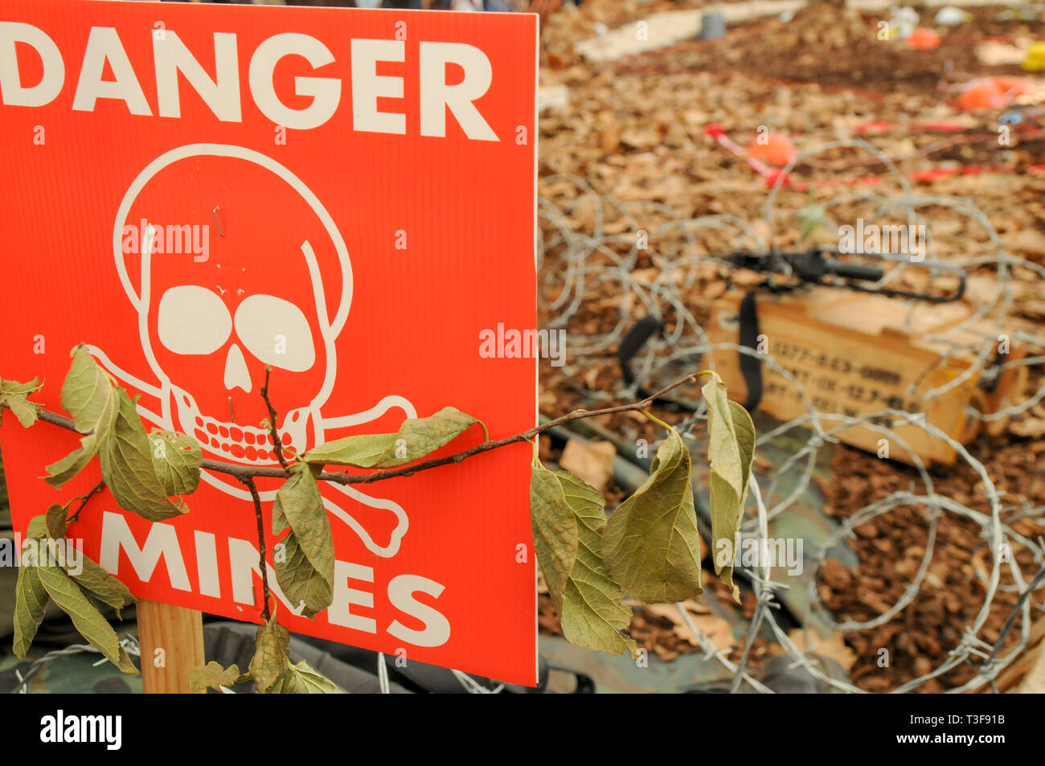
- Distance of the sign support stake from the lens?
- About 78.1 centimetres from the camera.
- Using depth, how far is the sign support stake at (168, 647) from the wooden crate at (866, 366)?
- That's roughly 92.5 centimetres.
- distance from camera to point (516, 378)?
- 65.5 centimetres, roughly.
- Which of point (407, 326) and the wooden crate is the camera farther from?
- That's the wooden crate.
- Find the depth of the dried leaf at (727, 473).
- The camera is 59.2 centimetres from the dried leaf at (727, 473).
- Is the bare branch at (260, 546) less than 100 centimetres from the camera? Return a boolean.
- True
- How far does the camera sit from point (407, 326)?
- I'd say 66.5 centimetres.
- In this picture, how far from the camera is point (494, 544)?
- Somewhere near 68.5 centimetres.
